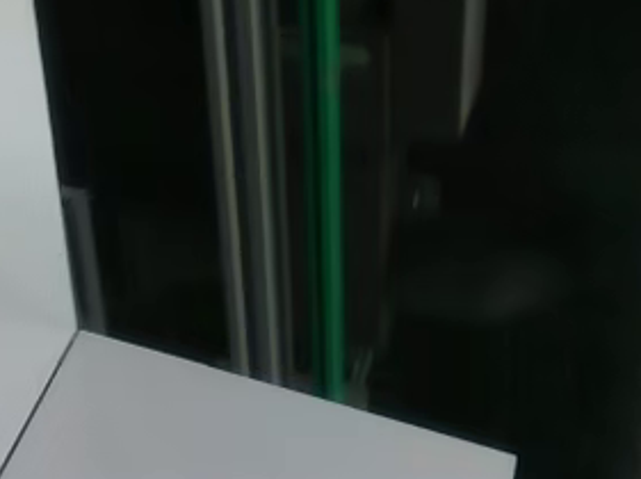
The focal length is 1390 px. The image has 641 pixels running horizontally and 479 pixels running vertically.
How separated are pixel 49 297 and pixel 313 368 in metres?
1.537

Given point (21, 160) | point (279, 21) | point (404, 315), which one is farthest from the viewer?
point (404, 315)

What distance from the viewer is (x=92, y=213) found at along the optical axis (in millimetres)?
2475

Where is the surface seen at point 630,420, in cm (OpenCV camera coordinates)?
(66.8, 39.0, 302.6)

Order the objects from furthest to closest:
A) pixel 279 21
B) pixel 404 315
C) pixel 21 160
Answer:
pixel 404 315
pixel 279 21
pixel 21 160

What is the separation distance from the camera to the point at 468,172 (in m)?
2.724

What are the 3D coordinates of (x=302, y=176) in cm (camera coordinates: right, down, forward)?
(-3.0, -10.3, 228.7)

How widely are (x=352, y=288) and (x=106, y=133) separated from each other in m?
0.543

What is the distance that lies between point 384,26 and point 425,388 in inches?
42.56

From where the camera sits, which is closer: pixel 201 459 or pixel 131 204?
pixel 201 459

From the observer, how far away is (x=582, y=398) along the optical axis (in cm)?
305.5

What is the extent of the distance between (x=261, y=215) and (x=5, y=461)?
1232 mm

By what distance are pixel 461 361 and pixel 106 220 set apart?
97.0 centimetres

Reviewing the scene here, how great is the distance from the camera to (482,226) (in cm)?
281.0

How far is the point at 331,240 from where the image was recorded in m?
2.364

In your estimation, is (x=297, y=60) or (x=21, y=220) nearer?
(x=21, y=220)

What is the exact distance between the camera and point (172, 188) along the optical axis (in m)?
2.382

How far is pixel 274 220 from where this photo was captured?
225.3cm

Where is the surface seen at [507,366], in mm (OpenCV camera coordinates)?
(409, 276, 3057)

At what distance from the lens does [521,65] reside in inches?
99.74

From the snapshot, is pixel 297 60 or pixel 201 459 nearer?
pixel 201 459

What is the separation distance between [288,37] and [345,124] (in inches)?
10.89

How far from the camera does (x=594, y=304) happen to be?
2.869m
